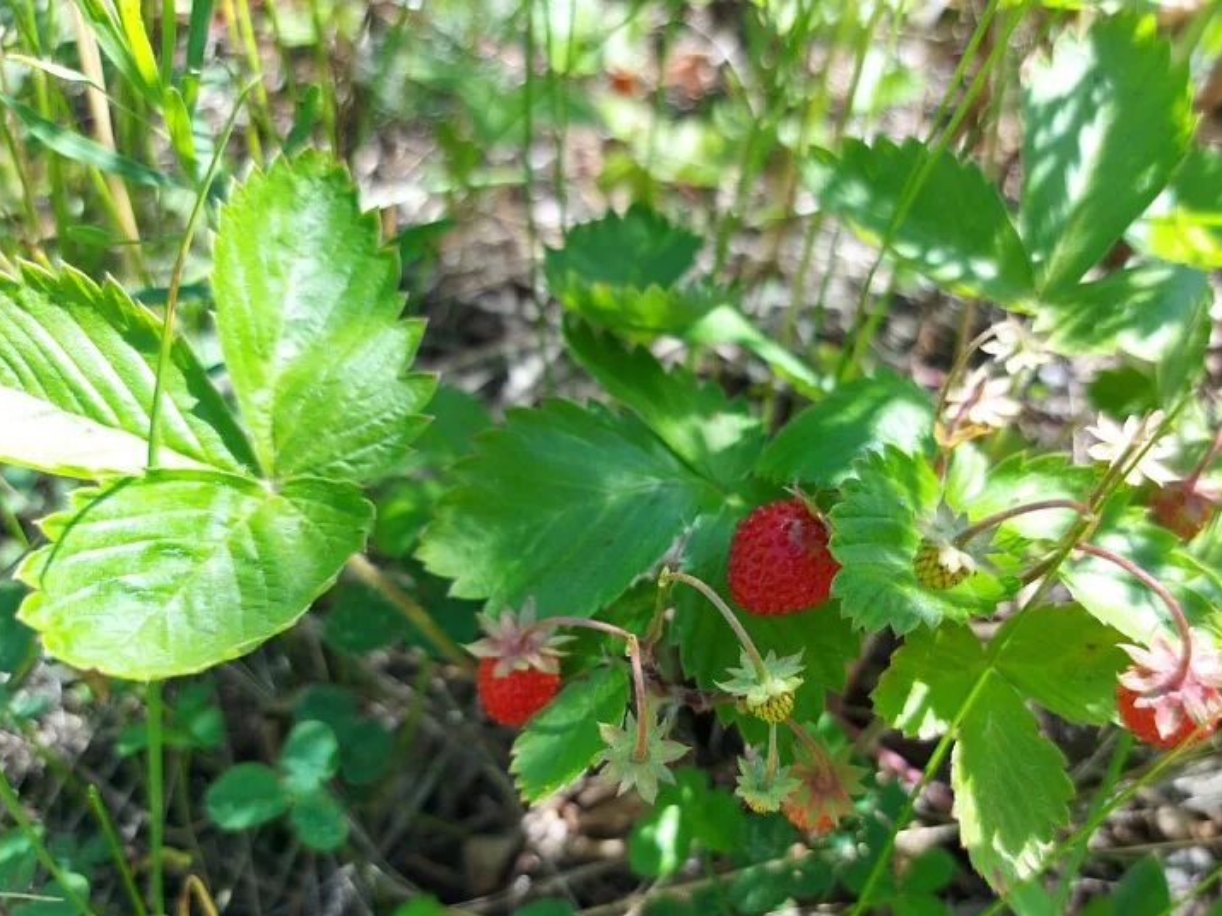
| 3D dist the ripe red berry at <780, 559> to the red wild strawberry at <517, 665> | 1.4 in |
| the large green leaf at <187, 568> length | 1.6 in |
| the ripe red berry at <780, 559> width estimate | 0.5 in |
